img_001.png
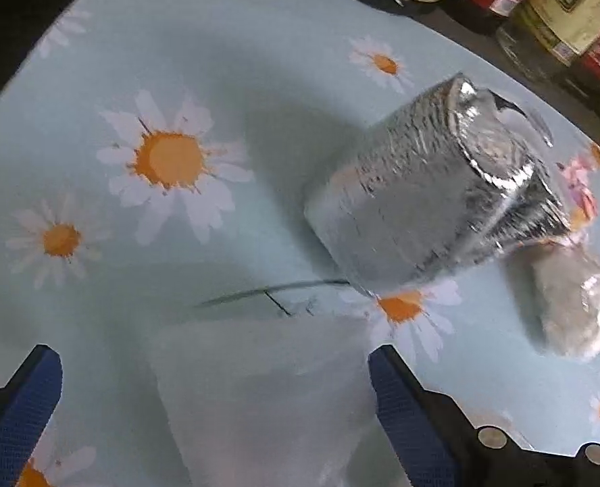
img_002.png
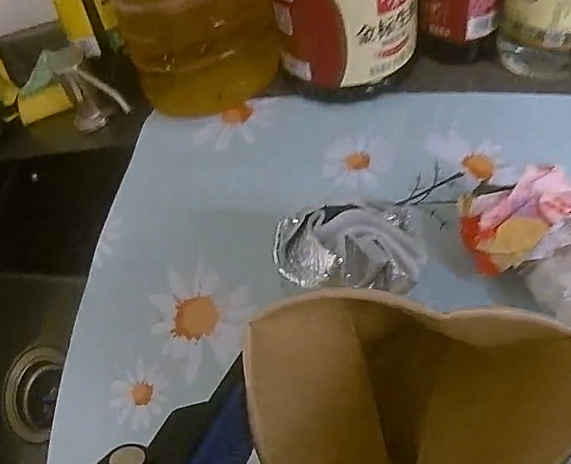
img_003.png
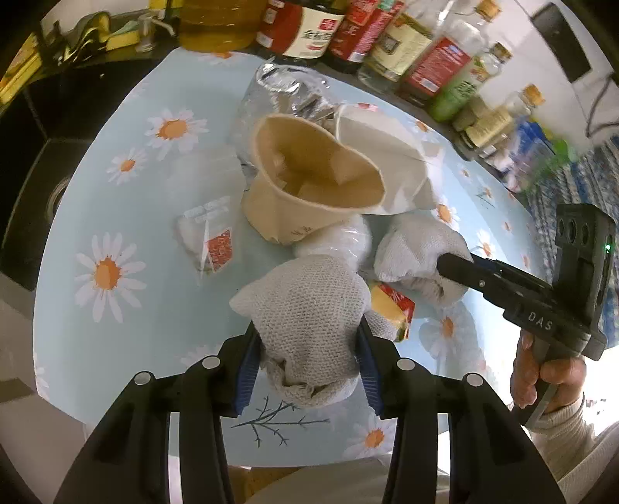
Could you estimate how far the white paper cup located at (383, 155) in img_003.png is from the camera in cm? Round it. The white paper cup located at (383, 155) in img_003.png is at a depth of 14 cm.
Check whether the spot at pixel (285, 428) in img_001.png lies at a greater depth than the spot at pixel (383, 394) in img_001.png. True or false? True.
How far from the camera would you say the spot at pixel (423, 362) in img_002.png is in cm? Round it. The spot at pixel (423, 362) in img_002.png is at a depth of 11 cm.
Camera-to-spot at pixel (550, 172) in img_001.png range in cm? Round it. The camera sees the spot at pixel (550, 172) in img_001.png at a depth of 11 cm.
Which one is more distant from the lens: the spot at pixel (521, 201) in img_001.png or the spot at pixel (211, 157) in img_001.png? Checking the spot at pixel (521, 201) in img_001.png against the spot at pixel (211, 157) in img_001.png, the farther from the camera turns out to be the spot at pixel (211, 157) in img_001.png.
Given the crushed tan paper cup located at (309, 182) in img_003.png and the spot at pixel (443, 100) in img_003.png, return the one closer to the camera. Comparing the crushed tan paper cup located at (309, 182) in img_003.png and the spot at pixel (443, 100) in img_003.png, the smaller distance from the camera belongs to the crushed tan paper cup located at (309, 182) in img_003.png.
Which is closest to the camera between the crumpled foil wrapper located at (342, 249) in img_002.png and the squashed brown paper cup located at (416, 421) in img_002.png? Of the crumpled foil wrapper located at (342, 249) in img_002.png and the squashed brown paper cup located at (416, 421) in img_002.png, the lower depth value goes to the squashed brown paper cup.
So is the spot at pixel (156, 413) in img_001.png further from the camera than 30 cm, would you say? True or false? False.
